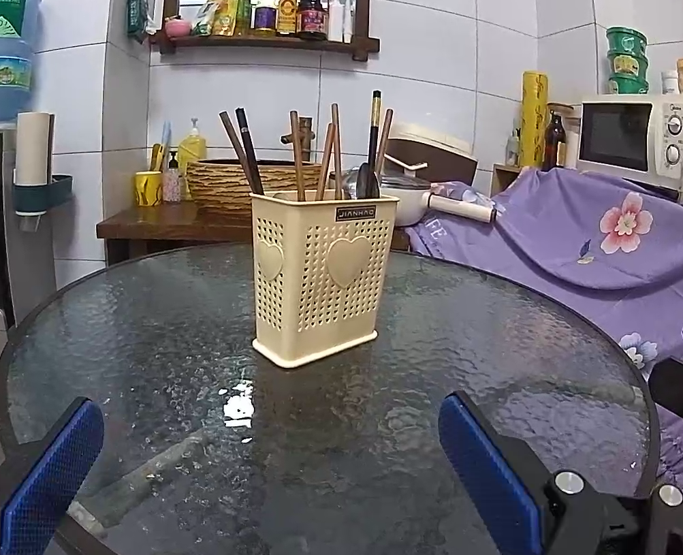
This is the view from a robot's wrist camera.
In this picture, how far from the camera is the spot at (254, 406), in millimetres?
That's 323 millimetres.
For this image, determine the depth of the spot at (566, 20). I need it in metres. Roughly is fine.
The depth is 1.19 metres.
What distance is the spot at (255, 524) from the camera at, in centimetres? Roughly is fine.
About 21 centimetres from the camera.
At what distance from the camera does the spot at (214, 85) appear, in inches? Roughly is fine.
Somewhere near 50 inches.
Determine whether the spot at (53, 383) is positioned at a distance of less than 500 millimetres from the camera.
Yep.
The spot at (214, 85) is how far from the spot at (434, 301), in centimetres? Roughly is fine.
Just about 111 centimetres.
